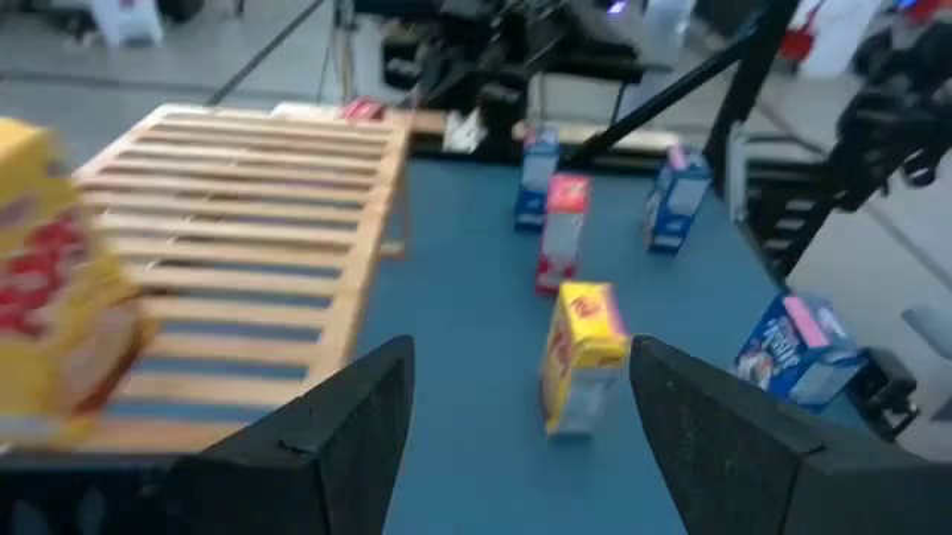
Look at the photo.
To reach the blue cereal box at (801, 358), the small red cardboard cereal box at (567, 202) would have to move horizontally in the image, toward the right.
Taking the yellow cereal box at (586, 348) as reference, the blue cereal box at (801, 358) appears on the right side in the photo.
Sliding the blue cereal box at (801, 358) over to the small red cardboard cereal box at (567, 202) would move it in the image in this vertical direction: up.
